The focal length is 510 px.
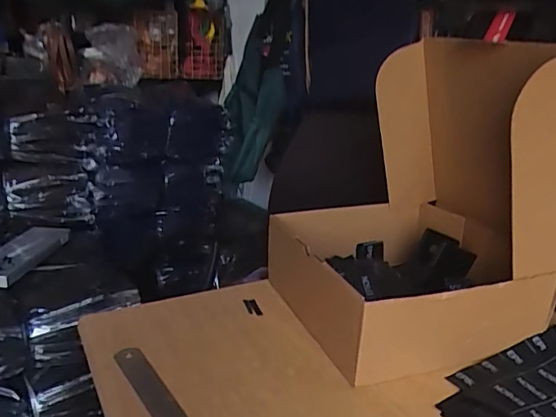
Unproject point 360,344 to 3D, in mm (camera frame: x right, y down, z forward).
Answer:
(82, 136, 512)

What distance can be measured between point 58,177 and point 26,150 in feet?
0.326

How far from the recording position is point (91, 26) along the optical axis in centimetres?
157.3

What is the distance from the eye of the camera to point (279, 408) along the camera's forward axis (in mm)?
504

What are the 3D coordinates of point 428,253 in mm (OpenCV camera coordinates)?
(198, 59, 675)

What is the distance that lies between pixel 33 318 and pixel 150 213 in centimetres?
56.2

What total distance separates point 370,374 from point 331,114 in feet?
2.978

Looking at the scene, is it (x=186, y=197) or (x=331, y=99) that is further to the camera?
(x=186, y=197)

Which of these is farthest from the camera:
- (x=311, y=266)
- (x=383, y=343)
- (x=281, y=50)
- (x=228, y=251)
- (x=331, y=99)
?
(x=228, y=251)

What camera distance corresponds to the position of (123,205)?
1.416 metres

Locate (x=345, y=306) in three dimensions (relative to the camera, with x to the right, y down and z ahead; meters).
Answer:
(0.069, 0.099, 0.522)

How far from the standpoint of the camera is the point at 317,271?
59.0 cm

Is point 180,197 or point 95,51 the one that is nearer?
point 180,197

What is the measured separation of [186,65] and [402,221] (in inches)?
46.22

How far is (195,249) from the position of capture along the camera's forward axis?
159.0 centimetres

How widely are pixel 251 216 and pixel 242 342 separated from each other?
3.547ft

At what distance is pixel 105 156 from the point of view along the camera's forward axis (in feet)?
4.451

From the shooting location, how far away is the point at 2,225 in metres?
1.262

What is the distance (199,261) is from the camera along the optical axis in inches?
63.41

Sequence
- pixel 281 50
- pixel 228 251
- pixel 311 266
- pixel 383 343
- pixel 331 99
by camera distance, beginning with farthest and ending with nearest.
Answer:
pixel 228 251 → pixel 281 50 → pixel 331 99 → pixel 311 266 → pixel 383 343

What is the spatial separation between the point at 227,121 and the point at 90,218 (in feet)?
1.528

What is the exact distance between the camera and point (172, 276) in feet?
4.938

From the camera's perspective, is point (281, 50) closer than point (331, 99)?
No
